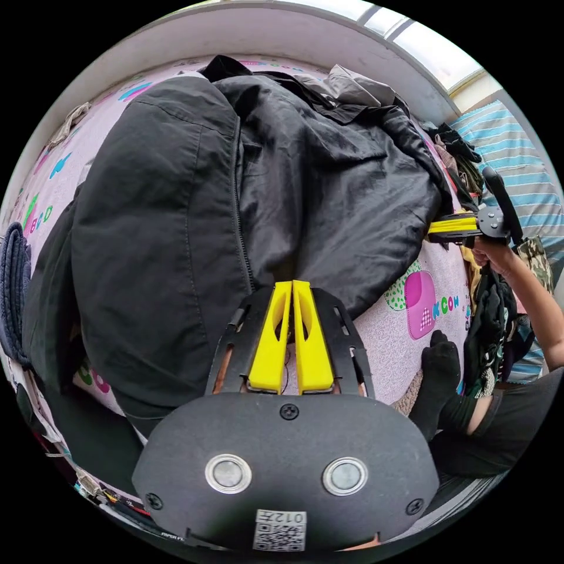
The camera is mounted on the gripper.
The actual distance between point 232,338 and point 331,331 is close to 5 centimetres.
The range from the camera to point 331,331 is 8 centimetres.
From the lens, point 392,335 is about 28 centimetres away.
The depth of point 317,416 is 4 centimetres.
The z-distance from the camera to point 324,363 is 7 centimetres.
